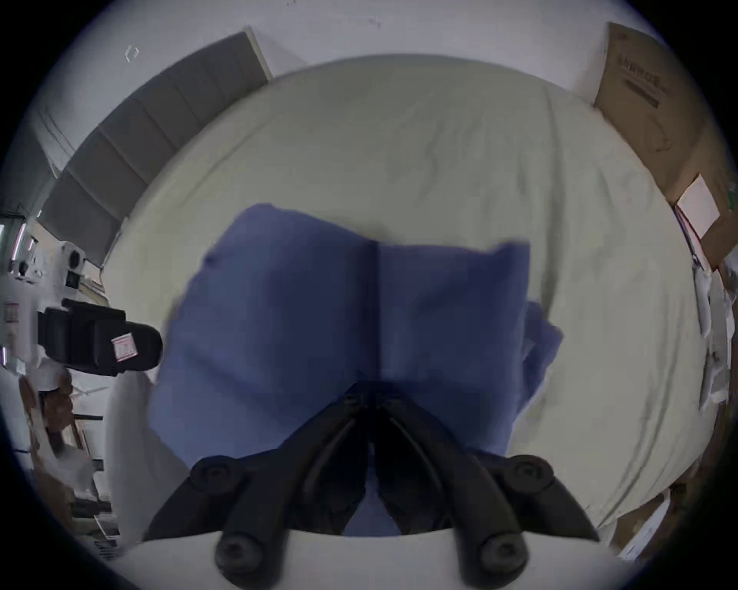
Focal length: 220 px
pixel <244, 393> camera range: 6 in
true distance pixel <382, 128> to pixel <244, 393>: 12 in
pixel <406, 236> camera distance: 6 in
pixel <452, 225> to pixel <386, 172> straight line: 3 in
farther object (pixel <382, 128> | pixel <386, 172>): Pixel <382, 128>
